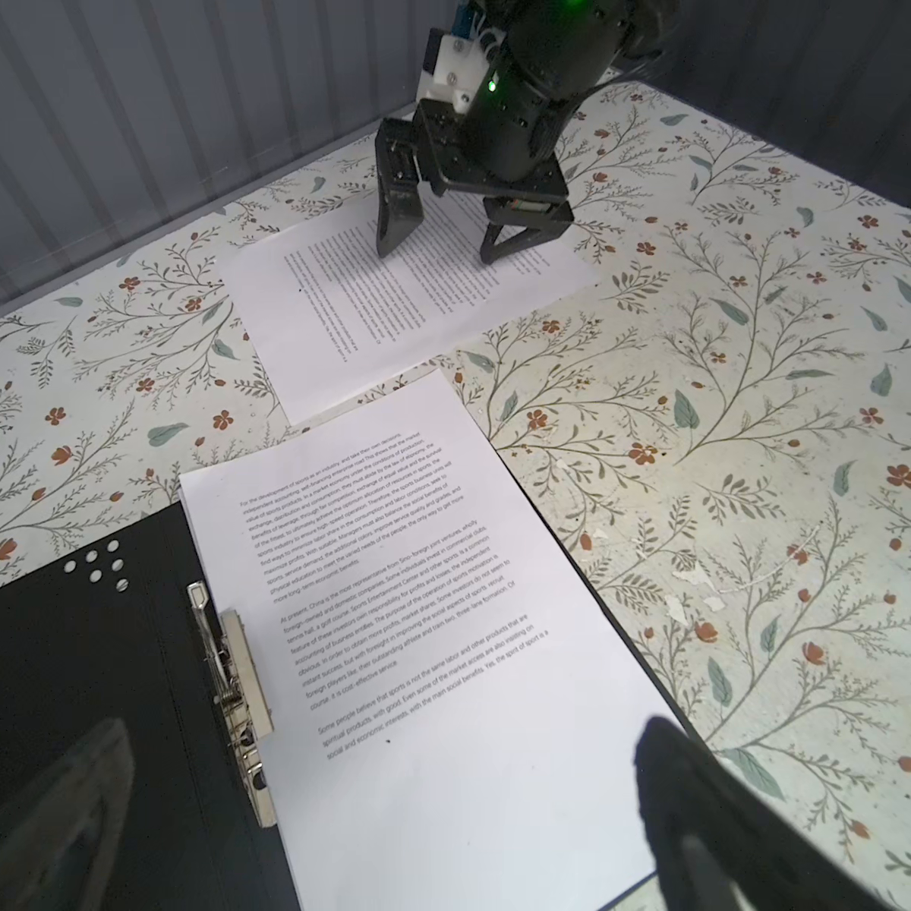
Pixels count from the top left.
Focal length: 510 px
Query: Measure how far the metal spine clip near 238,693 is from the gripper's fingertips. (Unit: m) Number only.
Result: 0.228
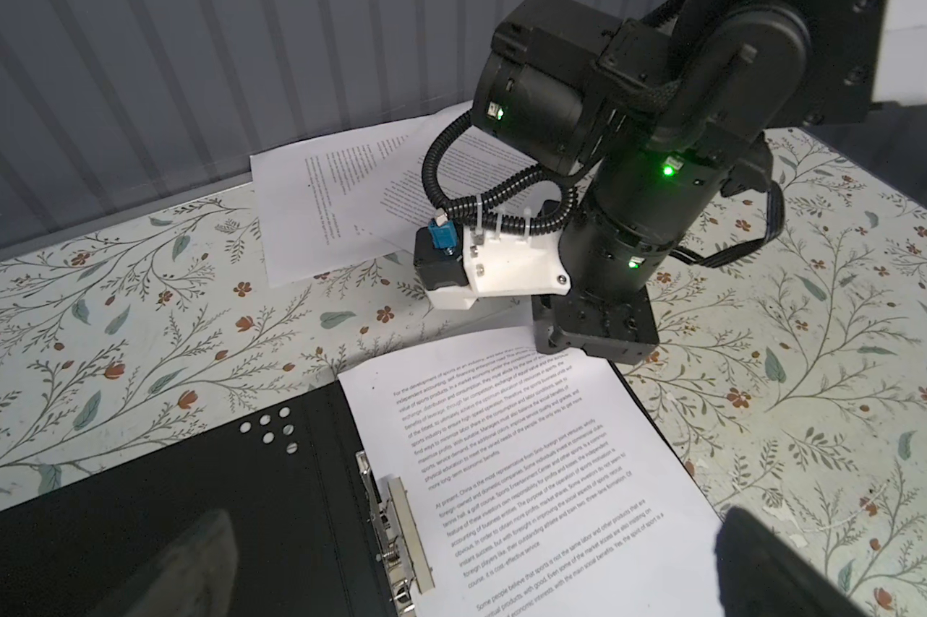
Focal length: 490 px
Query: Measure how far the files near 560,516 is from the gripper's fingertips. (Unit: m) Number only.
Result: 0.286
